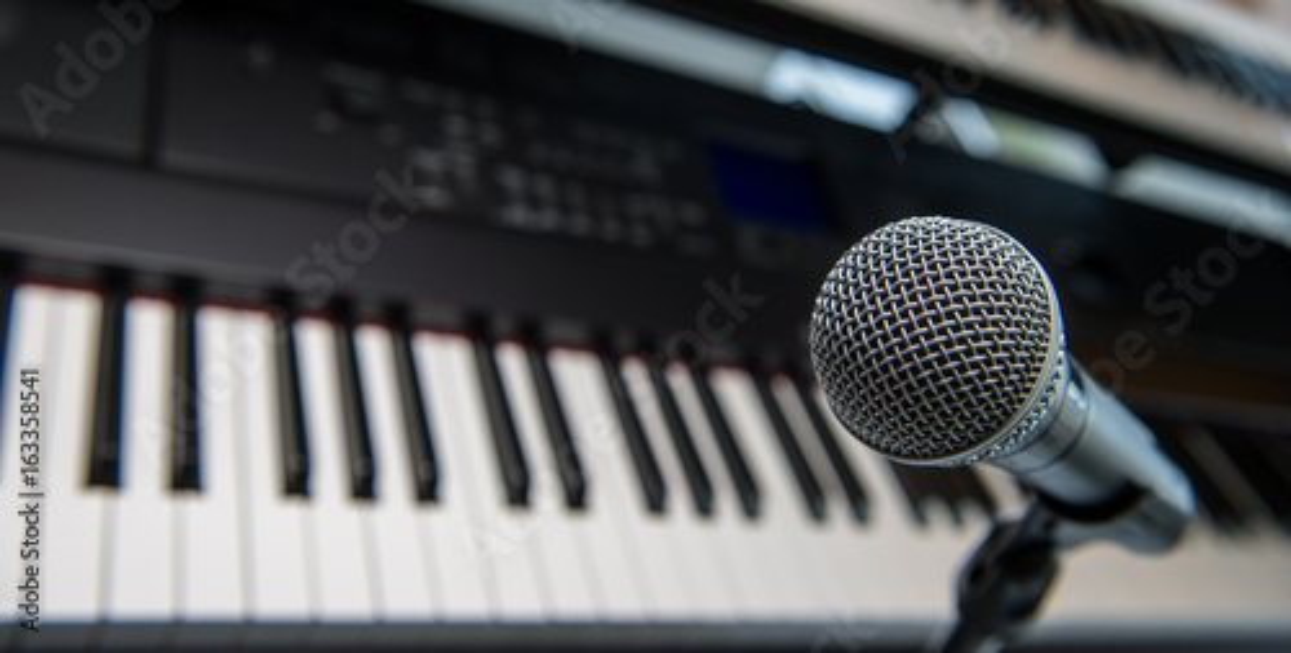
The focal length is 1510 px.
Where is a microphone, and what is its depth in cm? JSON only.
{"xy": [985, 378], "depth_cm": 37.5}
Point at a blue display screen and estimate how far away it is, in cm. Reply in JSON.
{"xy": [768, 189], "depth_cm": 73.2}
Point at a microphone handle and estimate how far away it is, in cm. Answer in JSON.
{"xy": [1106, 471], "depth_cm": 42.3}
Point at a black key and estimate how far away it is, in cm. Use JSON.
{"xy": [109, 391], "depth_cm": 50.6}
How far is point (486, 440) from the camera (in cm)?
57.0
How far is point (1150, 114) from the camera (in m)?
0.718
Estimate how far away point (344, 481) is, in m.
0.525
